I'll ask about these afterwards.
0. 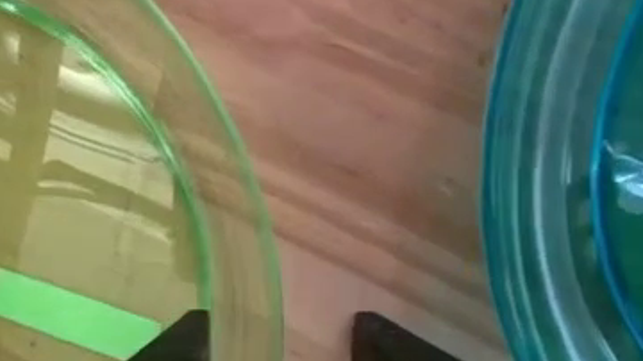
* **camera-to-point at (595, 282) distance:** 102 millimetres.
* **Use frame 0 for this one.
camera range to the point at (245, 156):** 108 millimetres.
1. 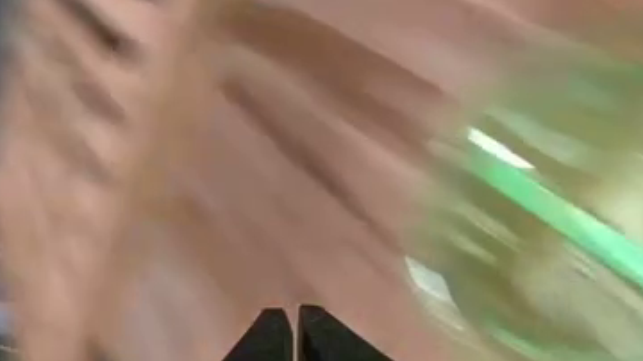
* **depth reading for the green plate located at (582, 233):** 261 millimetres.
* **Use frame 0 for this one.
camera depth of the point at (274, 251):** 110 millimetres.
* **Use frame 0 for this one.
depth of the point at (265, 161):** 107 millimetres.
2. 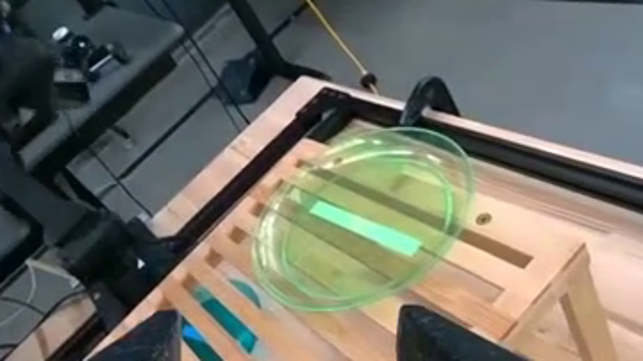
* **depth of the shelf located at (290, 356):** 352 millimetres.
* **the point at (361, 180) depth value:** 432 millimetres.
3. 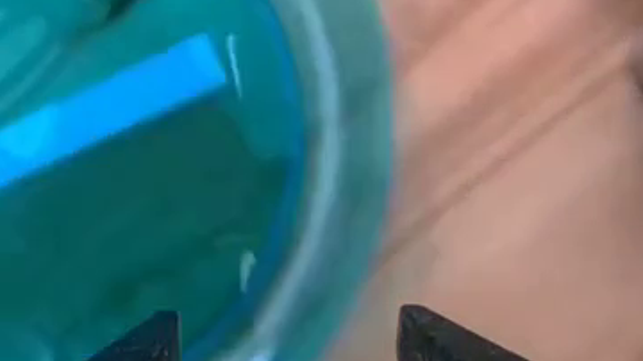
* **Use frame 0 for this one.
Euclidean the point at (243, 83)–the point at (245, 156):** 13 millimetres.
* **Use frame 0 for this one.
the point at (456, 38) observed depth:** 99 millimetres.
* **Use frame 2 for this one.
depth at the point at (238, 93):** 2962 millimetres.
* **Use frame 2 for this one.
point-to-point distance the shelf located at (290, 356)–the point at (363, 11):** 2972 millimetres.
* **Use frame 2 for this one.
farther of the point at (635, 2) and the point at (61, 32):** The point at (635, 2).
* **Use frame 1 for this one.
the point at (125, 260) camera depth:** 236 millimetres.
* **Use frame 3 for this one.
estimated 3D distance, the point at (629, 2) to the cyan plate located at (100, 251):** 123 millimetres.
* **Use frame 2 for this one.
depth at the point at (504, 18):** 2481 millimetres.
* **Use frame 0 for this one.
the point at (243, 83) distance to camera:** 106 millimetres.
